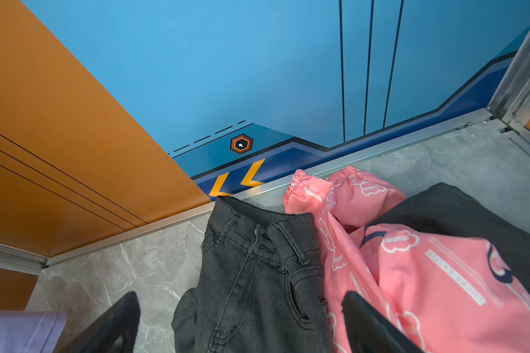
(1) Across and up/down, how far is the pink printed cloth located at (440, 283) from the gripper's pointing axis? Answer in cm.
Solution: 15.5 cm to the right; 5.0 cm down
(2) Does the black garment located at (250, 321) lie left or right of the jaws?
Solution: Right
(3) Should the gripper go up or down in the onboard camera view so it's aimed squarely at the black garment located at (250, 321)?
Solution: Down
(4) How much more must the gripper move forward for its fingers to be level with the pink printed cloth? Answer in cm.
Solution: 4.9 cm
